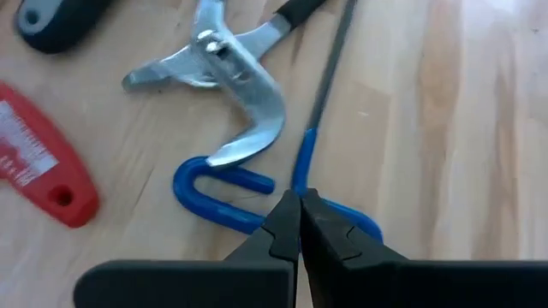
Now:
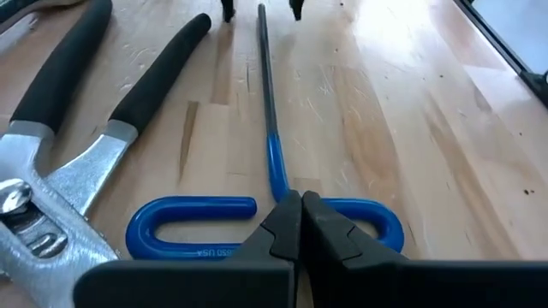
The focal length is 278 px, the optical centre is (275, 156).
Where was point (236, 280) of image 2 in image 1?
on the gripper
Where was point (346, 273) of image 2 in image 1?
on the gripper
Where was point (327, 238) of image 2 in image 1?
on the gripper
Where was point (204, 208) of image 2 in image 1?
moved
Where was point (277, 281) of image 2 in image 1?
on the gripper
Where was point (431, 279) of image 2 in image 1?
on the gripper
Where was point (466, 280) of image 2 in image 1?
on the gripper
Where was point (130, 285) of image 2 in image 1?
on the gripper
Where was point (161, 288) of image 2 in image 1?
on the gripper
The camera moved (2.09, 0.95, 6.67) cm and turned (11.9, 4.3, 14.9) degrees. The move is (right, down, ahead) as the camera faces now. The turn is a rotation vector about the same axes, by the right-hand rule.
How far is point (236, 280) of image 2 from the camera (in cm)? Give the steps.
Match in image 1: it moves with the camera, so can't triangulate
Depth ≈ 3.5 cm
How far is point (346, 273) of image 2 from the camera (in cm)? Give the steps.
Match in image 1: it moves with the camera, so can't triangulate
Depth ≈ 5.6 cm
